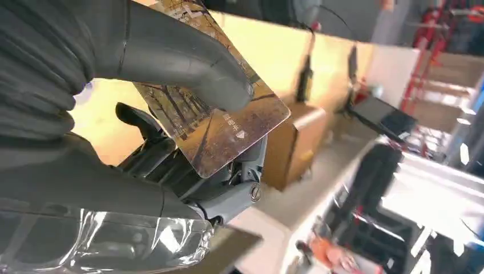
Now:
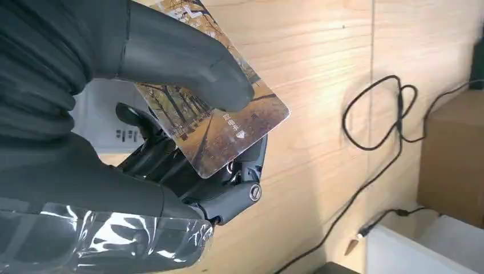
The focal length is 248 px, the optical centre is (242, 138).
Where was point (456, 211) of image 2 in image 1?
[270, 180]
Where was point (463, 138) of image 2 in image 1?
[277, 132]
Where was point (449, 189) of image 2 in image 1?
[268, 166]
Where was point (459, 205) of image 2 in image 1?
[271, 176]
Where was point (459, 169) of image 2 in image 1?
[273, 152]
